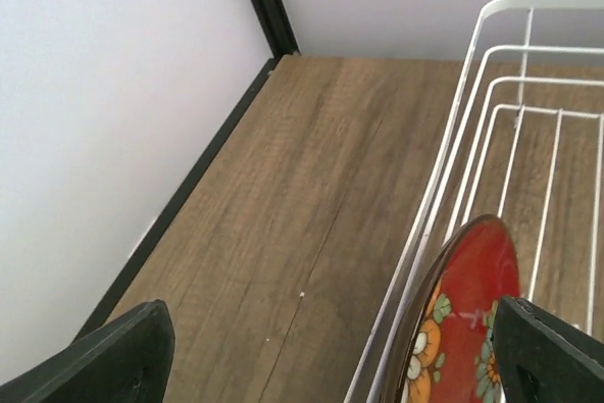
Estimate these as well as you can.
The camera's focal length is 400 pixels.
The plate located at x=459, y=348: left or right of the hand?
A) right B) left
A
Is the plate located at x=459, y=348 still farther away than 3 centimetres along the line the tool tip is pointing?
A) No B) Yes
B
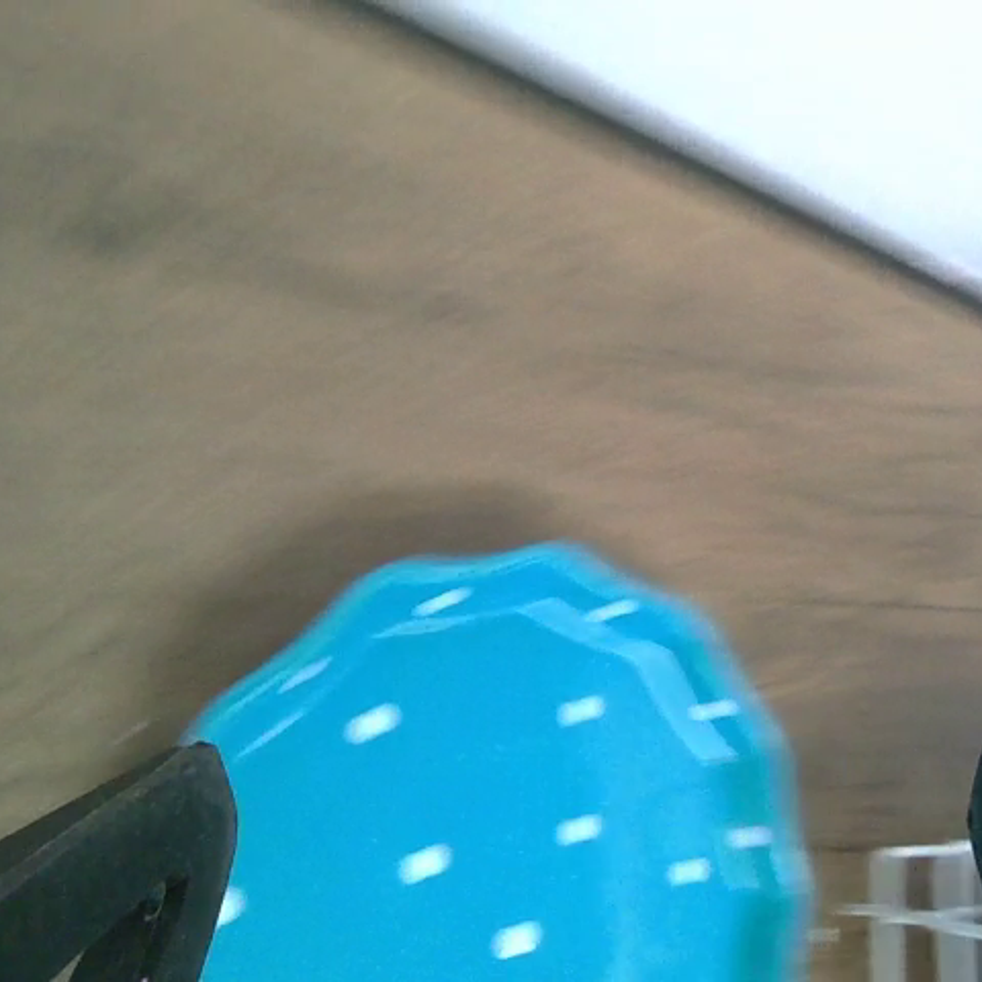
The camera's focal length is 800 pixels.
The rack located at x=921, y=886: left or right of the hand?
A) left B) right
B
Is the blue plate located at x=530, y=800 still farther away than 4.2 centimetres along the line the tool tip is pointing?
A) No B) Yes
B
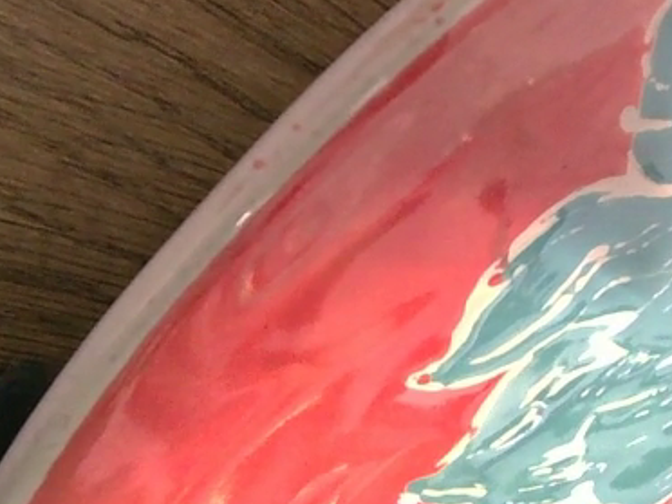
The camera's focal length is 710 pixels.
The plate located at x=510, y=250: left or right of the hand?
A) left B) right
B
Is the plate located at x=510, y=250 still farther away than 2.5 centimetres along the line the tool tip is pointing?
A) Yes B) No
B
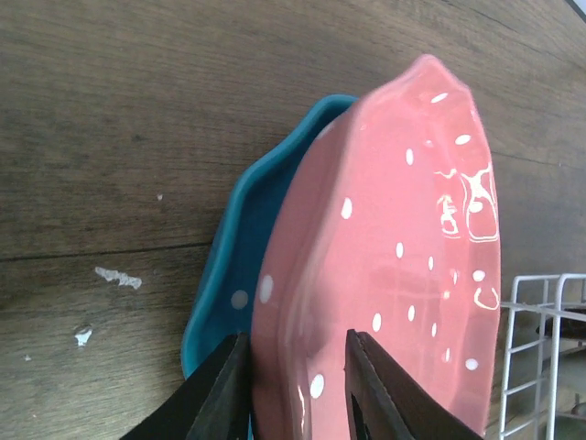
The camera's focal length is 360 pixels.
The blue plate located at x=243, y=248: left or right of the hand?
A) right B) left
B
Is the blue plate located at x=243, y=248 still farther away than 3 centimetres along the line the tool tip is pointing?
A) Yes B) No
A
